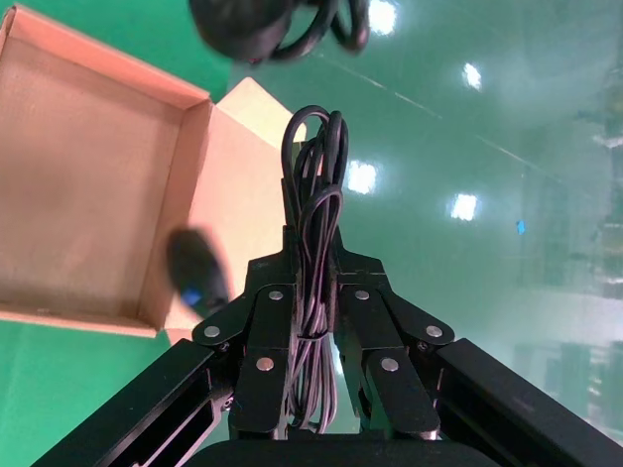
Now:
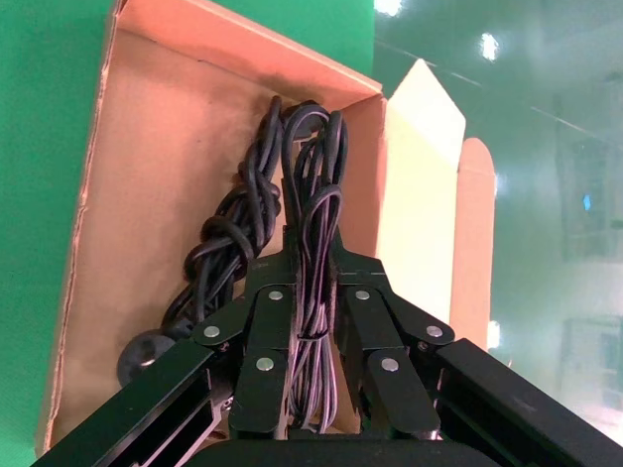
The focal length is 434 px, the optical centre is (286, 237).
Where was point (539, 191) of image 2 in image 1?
[388, 192]
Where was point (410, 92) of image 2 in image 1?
[239, 100]
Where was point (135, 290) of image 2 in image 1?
[8, 211]
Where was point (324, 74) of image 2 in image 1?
[164, 82]
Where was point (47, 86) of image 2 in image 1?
out of view
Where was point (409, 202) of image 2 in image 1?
[248, 183]
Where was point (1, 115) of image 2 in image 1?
out of view
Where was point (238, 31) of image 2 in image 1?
[94, 47]
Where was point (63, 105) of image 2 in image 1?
out of view
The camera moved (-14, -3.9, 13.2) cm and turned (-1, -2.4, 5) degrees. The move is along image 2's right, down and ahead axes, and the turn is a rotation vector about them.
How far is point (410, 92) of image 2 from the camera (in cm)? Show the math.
Same point in image 1: (239, 100)
Lens distortion: small
Corrected for the turn = (239, 100) rotated by (1, 2.4, -5) degrees = (245, 96)
Disparity in x = 245 - 410 = -165 px
Pixels from centre = 245 - 286 = -41 px
Depth = (focal length * move right - pixels from centre * move ahead) / disparity = (434 * (-14) - (-41) * 13.2) / (-165) = (-6076 - (-541.2)) / (-165) = -5534.8 / (-165) = 33.5 cm
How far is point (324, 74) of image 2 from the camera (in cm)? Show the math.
Same point in image 1: (164, 82)
Lens distortion: small
Corrected for the turn = (164, 82) rotated by (1, 2.4, -5) degrees = (169, 86)
Disparity in x = 169 - 324 = -155 px
Pixels from centre = 169 - 286 = -117 px
Depth = (focal length * move right - pixels from centre * move ahead) / disparity = (434 * (-14) - (-117) * 13.2) / (-155) = (-6076 - (-1544.4)) / (-155) = -4531.6 / (-155) = 29.2 cm
